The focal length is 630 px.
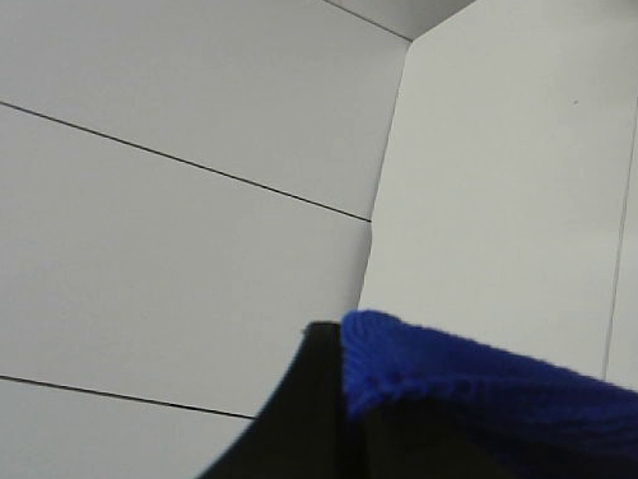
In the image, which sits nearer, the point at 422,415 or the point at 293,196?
the point at 422,415

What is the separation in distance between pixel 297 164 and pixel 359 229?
17.2 cm

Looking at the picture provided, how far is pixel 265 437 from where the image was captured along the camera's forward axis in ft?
0.263

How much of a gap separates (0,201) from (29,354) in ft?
0.762

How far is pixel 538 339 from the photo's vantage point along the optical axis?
76.4 centimetres

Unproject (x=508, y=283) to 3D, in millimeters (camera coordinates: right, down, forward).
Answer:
(252, 58, 831)

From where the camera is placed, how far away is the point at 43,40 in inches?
39.13

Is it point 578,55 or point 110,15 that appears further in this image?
point 110,15

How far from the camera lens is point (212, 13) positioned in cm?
109.7

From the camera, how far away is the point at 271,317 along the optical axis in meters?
1.116

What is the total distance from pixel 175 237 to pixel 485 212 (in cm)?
50.7

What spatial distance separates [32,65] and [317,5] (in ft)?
1.674

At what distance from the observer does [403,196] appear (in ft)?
3.689

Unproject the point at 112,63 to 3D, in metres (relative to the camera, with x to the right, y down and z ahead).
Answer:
(-0.337, -0.289, 1.031)

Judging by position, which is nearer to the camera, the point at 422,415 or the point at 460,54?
the point at 422,415

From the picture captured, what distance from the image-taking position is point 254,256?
110.8cm

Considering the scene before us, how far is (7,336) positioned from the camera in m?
0.962
